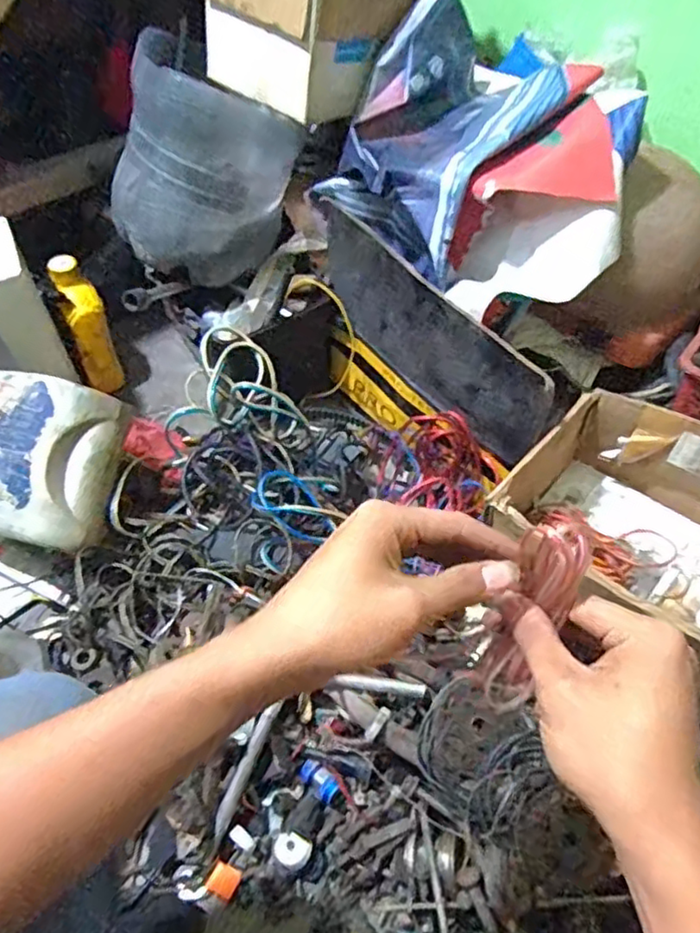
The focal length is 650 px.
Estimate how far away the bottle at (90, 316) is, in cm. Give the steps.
Endpoints: (63, 254), (113, 394)
True size ≈ 23.1 cm
Apparent size = √((113 − 63)² + (394 − 254)²) = 149 px
Distance = focal length × true size ÷ apparent size = 650 × 23.1 ÷ 149 = 100.8 cm
